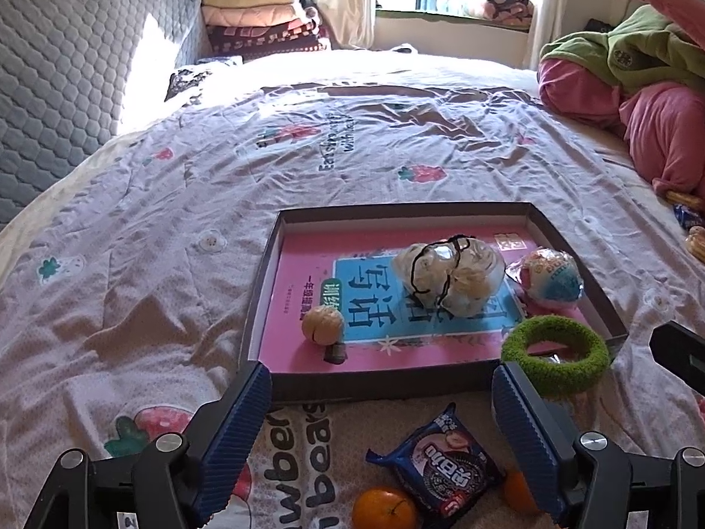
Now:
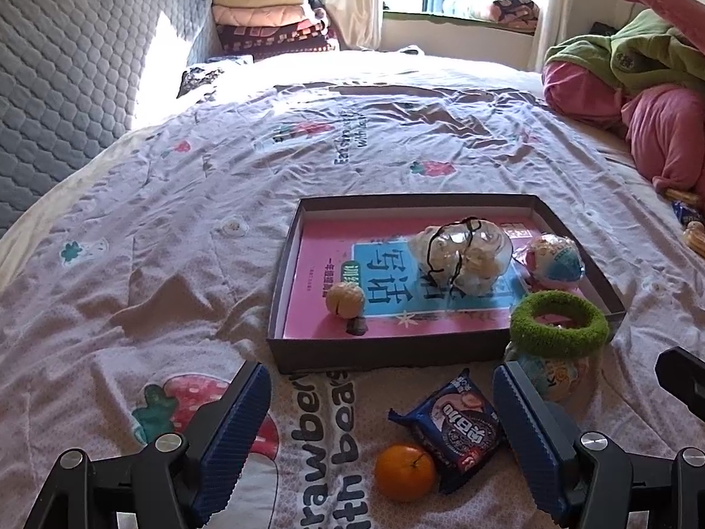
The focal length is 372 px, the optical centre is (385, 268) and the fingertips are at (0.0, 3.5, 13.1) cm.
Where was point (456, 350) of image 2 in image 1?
[442, 382]
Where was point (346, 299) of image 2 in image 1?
[323, 326]
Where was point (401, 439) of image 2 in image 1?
[381, 481]
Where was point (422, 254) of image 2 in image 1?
[406, 274]
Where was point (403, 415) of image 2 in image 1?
[382, 456]
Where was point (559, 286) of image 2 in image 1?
[556, 307]
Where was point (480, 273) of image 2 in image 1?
[469, 294]
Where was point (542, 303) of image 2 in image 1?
[537, 330]
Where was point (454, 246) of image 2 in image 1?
[441, 265]
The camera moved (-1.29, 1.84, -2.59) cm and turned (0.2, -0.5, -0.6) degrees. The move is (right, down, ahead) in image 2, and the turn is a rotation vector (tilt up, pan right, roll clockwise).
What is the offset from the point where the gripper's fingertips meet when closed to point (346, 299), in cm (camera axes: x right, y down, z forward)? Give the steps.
In image 1: (323, 326)
Lens distortion: small
With the camera's turn undone = (323, 326) rotated by (-0.2, 0.5, 0.6) degrees = (326, 327)
Shift in y = 327 - 299 = 28 px
Pixels from centre = 327 - 268 = 59 px
Depth = (focal length * move down - pixels from centre * move ahead) / shift = (372 * 1.84 - 59 * (-2.59)) / 28 = (684.48 - (-152.81)) / 28 = 837.29 / 28 = 29.9 cm
Right of the camera = (x - centre x) * depth / focal length = (346 - 385) * 29.9 / 372 = -3.1 cm
Down from the camera = (y - centre y) * depth / focal length = (299 - 268) * 29.9 / 372 = 2.5 cm
Offset = (right, down, depth) - fingertips = (-3.1, 2.5, 29.9) - (0.0, 3.5, 13.1) = (-3.1, -1.0, 16.8) cm
Would closing now pinch that exact spot? no
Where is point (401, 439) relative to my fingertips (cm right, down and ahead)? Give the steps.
In image 1: (381, 481)
Lens distortion: too large to triangulate
Estimated depth ~ 23.4 cm
Right of the camera ~ 1.1 cm
Down from the camera ~ 11.6 cm
Offset = (right, down, depth) - fingertips = (1.1, 11.6, 23.4) - (0.0, 3.5, 13.1) = (1.1, 8.1, 10.3) cm
Would closing now pinch that exact spot? no
